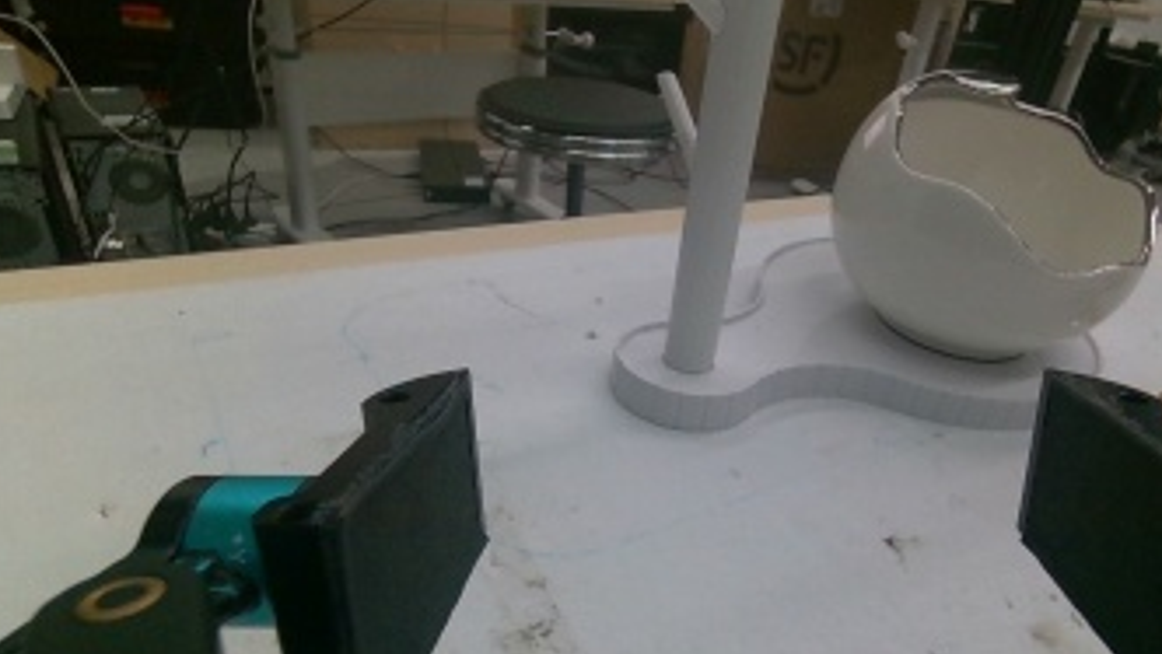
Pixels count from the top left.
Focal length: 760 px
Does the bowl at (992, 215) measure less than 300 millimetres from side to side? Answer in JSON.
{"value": true}
